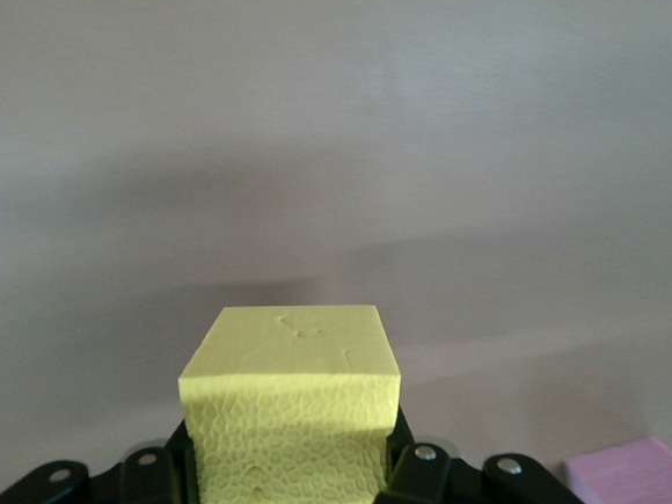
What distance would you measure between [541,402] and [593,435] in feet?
0.152

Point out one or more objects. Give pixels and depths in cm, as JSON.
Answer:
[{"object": "loose yellow block", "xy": [289, 420], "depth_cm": 12.0}]

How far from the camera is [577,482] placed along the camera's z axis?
28.8 centimetres

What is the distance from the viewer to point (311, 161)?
0.773ft

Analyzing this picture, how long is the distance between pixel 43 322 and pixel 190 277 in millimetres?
88

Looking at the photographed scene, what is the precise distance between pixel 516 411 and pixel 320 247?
166 millimetres

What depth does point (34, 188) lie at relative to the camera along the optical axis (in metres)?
0.228

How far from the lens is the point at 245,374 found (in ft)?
0.386

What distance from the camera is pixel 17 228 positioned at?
0.233 meters

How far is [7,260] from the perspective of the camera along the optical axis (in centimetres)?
23.7

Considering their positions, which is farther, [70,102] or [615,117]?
[615,117]

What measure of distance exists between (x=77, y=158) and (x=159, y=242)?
5.9 cm

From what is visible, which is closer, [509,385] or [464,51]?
[464,51]

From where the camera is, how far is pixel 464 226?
9.90 inches

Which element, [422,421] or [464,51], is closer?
[464,51]

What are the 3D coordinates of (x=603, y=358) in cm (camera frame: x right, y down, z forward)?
(16.6, 6.6, 28.1)

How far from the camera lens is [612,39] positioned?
231 mm

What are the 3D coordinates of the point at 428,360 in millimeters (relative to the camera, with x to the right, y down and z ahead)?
(55, 66, 272)
